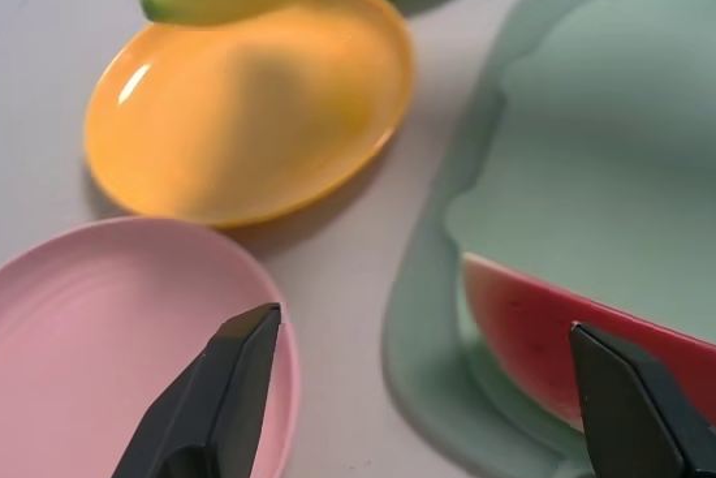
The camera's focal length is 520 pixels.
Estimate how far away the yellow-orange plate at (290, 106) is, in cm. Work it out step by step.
True size ≈ 20.5 cm
Opposite edges: (84, 146), (413, 83)
Size in the image = √((413 − 84)² + (146 − 83)²) = 335 px
Depth = focal length × true size ÷ size in the image = 520 × 20.5 ÷ 335 = 31.8 cm
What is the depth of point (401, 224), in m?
0.271
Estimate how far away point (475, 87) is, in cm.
30.0
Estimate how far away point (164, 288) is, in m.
0.272
